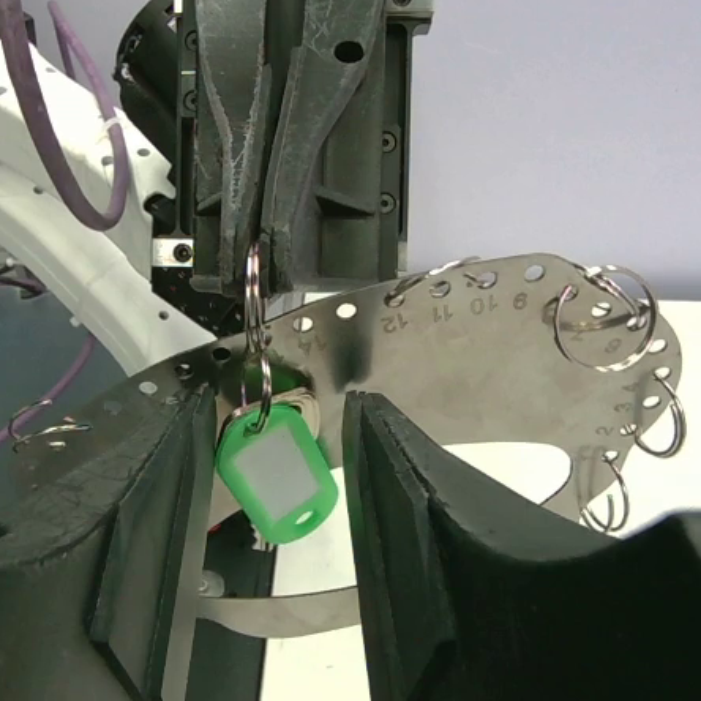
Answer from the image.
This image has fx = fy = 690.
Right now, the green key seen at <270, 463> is 14mm from the gripper tips.
